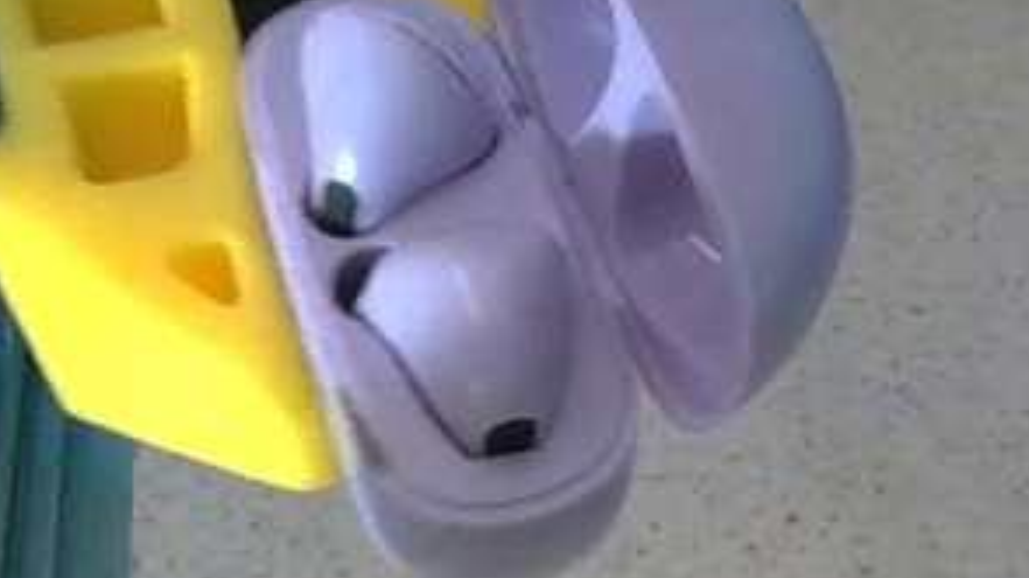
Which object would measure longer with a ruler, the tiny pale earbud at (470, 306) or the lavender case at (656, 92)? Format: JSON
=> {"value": "lavender case"}
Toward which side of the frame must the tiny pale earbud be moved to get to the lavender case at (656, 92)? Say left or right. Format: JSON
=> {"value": "right"}
